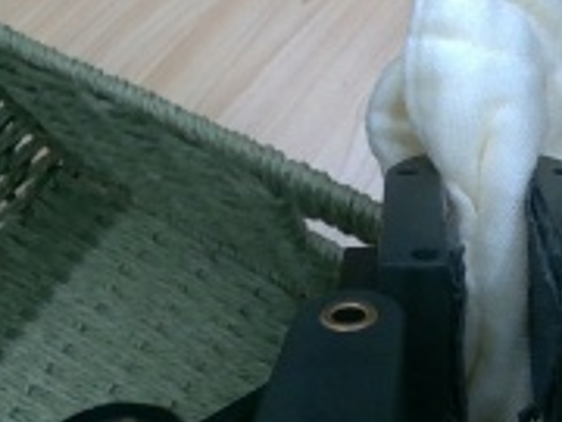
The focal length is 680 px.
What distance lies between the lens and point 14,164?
31.0 cm

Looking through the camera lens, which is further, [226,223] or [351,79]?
[351,79]

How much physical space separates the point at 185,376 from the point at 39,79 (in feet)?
0.392

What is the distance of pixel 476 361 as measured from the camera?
9.6 centimetres

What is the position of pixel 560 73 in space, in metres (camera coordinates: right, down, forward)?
(0.054, -0.027, 0.125)

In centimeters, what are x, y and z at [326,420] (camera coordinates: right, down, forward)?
(0.4, 1.9, 6.1)

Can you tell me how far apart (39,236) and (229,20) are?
14.2 centimetres

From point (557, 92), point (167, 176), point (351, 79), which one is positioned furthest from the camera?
point (351, 79)

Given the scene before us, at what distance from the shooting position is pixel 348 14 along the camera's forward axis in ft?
1.165

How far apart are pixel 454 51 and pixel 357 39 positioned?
0.807 feet

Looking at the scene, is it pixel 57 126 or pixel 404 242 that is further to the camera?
pixel 57 126

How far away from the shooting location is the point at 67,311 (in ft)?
0.978

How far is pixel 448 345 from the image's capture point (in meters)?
0.083

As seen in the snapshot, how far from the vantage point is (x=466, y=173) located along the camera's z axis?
0.334 ft

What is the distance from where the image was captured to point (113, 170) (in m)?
0.282

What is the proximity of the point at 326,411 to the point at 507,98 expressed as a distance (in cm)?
6.4

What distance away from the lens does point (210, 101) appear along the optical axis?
34.4cm

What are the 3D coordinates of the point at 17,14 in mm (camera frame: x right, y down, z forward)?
(-135, -104, 398)

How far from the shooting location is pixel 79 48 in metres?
0.378

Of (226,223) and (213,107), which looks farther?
(213,107)

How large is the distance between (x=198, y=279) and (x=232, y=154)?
0.404 ft

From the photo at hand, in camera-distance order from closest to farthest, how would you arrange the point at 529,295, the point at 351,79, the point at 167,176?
the point at 529,295, the point at 167,176, the point at 351,79
